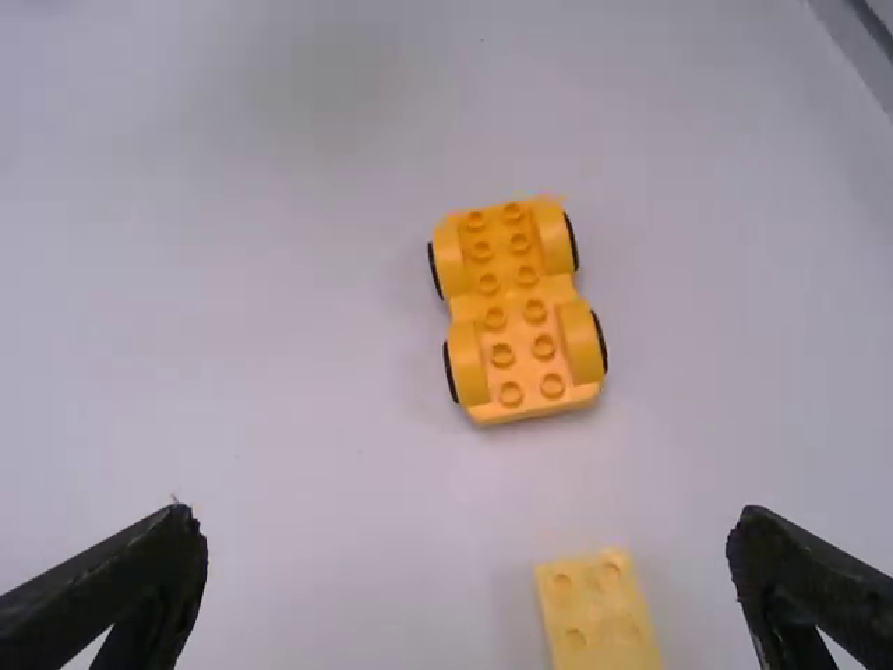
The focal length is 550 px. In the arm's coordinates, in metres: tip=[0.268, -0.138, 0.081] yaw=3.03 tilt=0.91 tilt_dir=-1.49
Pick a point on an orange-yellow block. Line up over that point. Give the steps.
Orange-yellow block: at (525, 352)
Where the gripper would land: (536, 564)
Error right in the picture: about 0.003 m
Error up in the picture: about 0.075 m
Picture right, in the arm's axes = (cos(yaw), sin(yaw)) = (cos(3.03), sin(3.03)) = (-0.994, 0.111)
Picture up, in the arm's axes = (-sin(yaw), cos(yaw)) = (-0.111, -0.994)
Move = error right * picture right + error up * picture up = 0.003 * (-0.994, 0.111) + 0.075 * (-0.111, -0.994) = (-0.011, -0.074) m
Target = tip + move = (0.268, -0.138) + (-0.011, -0.074) = (0.257, -0.212) m
Length of the move = sqrt((-0.011)^2 + (-0.074)^2) = 0.075 m
Lined up to begin with (within 0.02 m)? 0.075 >= 0.02, so no
